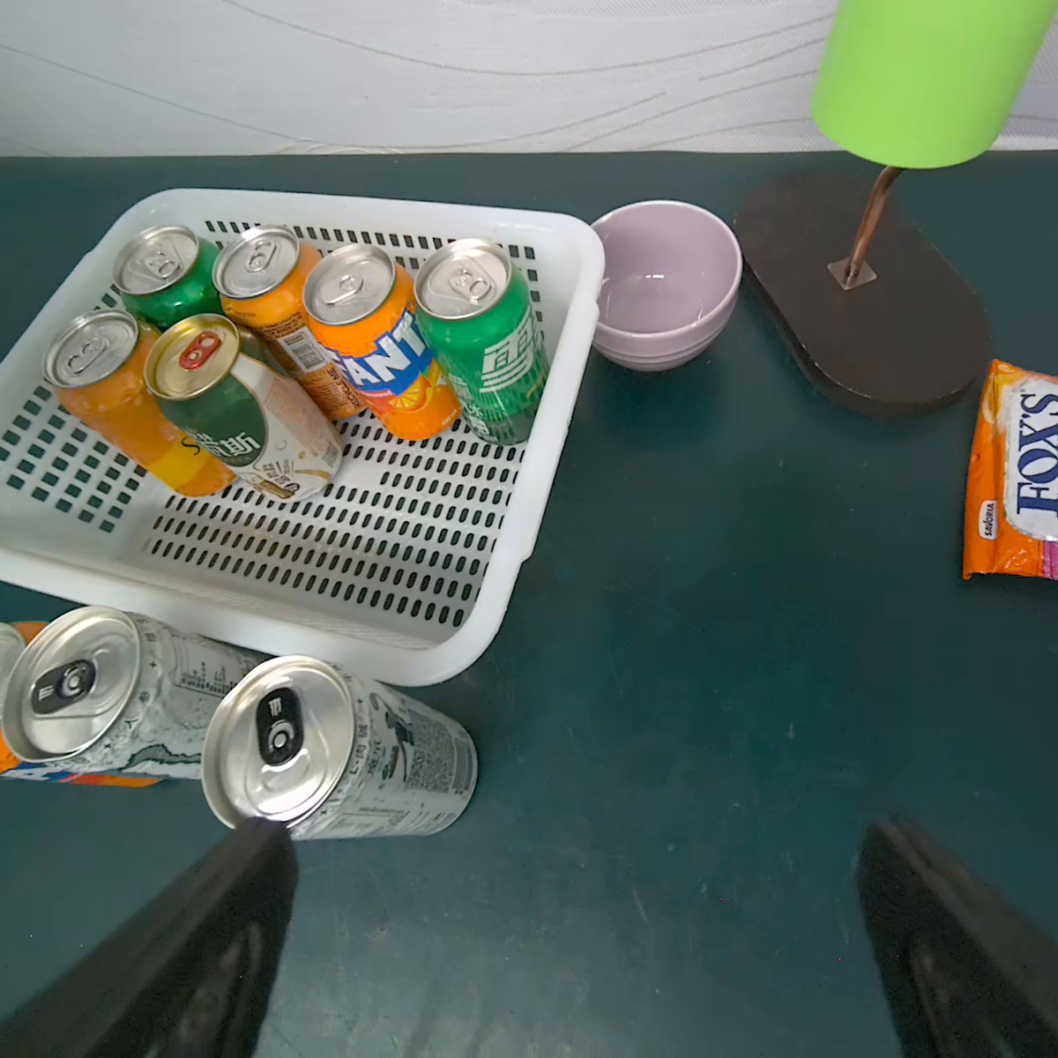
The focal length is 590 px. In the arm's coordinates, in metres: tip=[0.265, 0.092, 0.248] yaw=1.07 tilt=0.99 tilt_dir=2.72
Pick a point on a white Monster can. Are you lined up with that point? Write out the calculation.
White Monster can: at (338, 758)
Spot straight below the gripper: (622, 874)
Error right in the picture ≈ -0.089 m
Error up in the picture ≈ 0.030 m
Picture right, in the arm's axes = (cos(yaw), sin(yaw)) = (cos(1.07), sin(1.07)) = (0.480, 0.877)
Picture up, in the arm's axes = (-sin(yaw), cos(yaw)) = (-0.877, 0.480)
Move = error right × picture right + error up × picture up = -0.089 × (0.480, 0.877) + 0.030 × (-0.877, 0.480) = (-0.069, -0.064) m
Target = tip + move = (0.265, 0.092) + (-0.069, -0.064) = (0.196, 0.028) m
Length of the move = √((-0.069)² + (-0.064)²) = 0.094 m
Lined up (within 0.02 m)? 0.094 ≥ 0.02, so no
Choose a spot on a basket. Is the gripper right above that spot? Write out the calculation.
Basket: at (367, 578)
Spot straight below the gripper: (622, 874)
Error right in the picture ≈ -0.159 m
Error up in the picture ≈ 0.156 m
Picture right, in the arm's axes = (cos(yaw), sin(yaw)) = (cos(1.07), sin(1.07)) = (0.480, 0.877)
Picture up, in the arm's axes = (-sin(yaw), cos(yaw)) = (-0.877, 0.480)
Move = error right × picture right + error up × picture up = -0.159 × (0.480, 0.877) + 0.156 × (-0.877, 0.480) = (-0.213, -0.065) m
Target = tip + move = (0.265, 0.092) + (-0.213, -0.065) = (0.052, 0.027) m
Length of the move = √((-0.213)² + (-0.065)²) = 0.223 m
Lined up (within 0.02 m)? 0.223 ≥ 0.02, so no
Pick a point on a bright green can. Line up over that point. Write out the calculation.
Bright green can: at (479, 324)
Spot straight below the gripper: (622, 874)
Error right in the picture ≈ -0.062 m
Error up in the picture ≈ 0.240 m
Picture right, in the arm's axes = (cos(yaw), sin(yaw)) = (cos(1.07), sin(1.07)) = (0.480, 0.877)
Picture up, in the arm's axes = (-sin(yaw), cos(yaw)) = (-0.877, 0.480)
Move = error right × picture right + error up × picture up = -0.062 × (0.480, 0.877) + 0.240 × (-0.877, 0.480) = (-0.240, 0.061) m
Target = tip + move = (0.265, 0.092) + (-0.240, 0.061) = (0.025, 0.153) m
Length of the move = √((-0.240)² + 0.061²) = 0.248 m
Lined up before the move (within 0.02 m)? 0.248 ≥ 0.02, so no
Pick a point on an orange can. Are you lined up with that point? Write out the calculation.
Orange can: at (361, 306)
Spot straight below the gripper: (622, 874)
Error right in the picture ≈ -0.128 m
Error up in the picture ≈ 0.254 m
Picture right, in the arm's axes = (cos(yaw), sin(yaw)) = (cos(1.07), sin(1.07)) = (0.480, 0.877)
Picture up, in the arm's axes = (-sin(yaw), cos(yaw)) = (-0.877, 0.480)
Move = error right × picture right + error up × picture up = -0.128 × (0.480, 0.877) + 0.254 × (-0.877, 0.480) = (-0.284, 0.010) m
Target = tip + move = (0.265, 0.092) + (-0.284, 0.010) = (-0.019, 0.102) m
Length of the move = √((-0.284)² + 0.010²) = 0.284 m
Lined up (within 0.02 m)? 0.284 ≥ 0.02, so no
